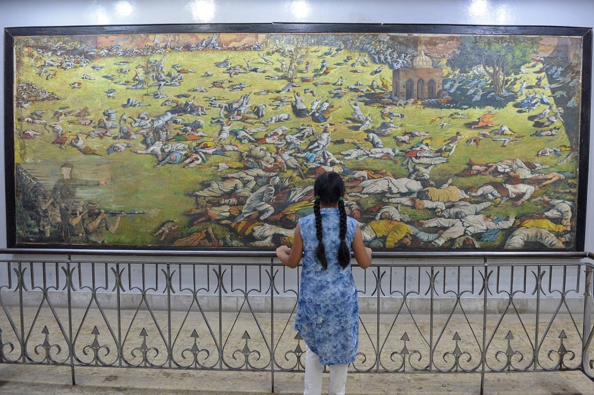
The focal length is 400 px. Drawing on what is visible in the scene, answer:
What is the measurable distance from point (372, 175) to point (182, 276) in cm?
297

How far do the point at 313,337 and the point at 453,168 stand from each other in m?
3.80

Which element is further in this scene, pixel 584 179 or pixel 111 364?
pixel 584 179

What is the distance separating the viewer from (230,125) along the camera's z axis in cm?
542

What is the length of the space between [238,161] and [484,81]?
3419 mm

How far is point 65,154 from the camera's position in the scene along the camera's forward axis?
5531 millimetres

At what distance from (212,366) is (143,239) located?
252cm

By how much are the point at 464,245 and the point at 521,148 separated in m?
1.49

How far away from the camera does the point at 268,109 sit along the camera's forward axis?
5.40m

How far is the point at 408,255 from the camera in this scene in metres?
3.22

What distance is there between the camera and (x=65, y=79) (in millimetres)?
5512

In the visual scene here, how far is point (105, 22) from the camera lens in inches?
217

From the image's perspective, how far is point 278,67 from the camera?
5.39 m

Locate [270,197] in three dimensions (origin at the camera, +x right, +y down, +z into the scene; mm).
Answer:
(-362, 4, 5453)

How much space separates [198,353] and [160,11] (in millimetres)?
4403

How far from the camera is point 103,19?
551 centimetres

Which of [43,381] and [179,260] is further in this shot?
[179,260]

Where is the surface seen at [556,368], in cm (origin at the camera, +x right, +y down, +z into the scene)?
(217, 143, 338)

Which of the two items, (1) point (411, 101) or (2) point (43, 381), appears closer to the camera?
(2) point (43, 381)

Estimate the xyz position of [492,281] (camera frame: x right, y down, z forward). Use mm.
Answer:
(2675, 1154, 5527)

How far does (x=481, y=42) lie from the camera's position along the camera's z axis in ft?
17.5
